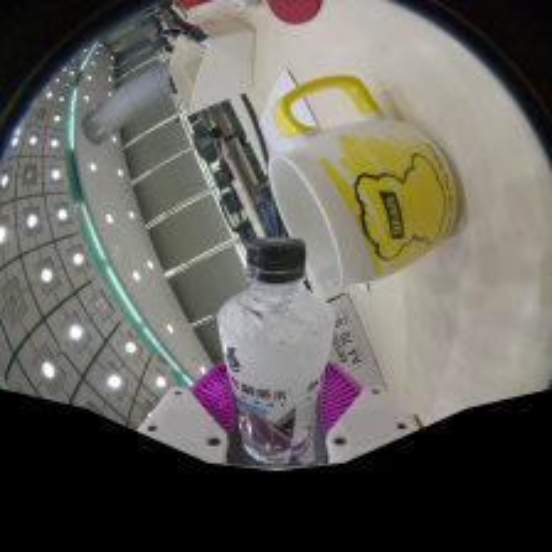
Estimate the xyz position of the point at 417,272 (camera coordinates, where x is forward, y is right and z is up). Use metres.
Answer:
(0.154, 0.118, 0.002)

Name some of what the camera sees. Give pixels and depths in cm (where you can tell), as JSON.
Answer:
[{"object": "clear plastic water bottle", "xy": [274, 346]}, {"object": "large white mug", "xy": [358, 178], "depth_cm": 7.1}, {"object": "black cap", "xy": [279, 257]}, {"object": "white bench", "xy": [457, 62]}]

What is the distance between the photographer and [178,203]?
4660mm

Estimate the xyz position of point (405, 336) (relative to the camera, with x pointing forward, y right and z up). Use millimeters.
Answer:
(212, 150, -72)

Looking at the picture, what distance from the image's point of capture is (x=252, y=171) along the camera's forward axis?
1.47 meters

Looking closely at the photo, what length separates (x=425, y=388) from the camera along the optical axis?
188mm

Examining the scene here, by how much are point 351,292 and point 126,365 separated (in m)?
3.06

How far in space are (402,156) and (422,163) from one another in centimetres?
1.1

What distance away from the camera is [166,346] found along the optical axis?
341.6 centimetres

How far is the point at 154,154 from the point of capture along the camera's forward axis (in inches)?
169.98

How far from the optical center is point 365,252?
0.08 m

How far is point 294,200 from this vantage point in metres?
0.13

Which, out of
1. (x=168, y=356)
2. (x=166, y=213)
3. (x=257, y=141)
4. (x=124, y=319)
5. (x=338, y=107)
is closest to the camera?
(x=338, y=107)

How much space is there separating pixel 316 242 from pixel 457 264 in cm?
10.1

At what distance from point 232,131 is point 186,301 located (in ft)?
14.63

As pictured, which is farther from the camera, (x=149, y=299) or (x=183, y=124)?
(x=183, y=124)

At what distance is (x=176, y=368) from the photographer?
3.41 meters

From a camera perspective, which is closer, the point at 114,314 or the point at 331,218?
the point at 331,218
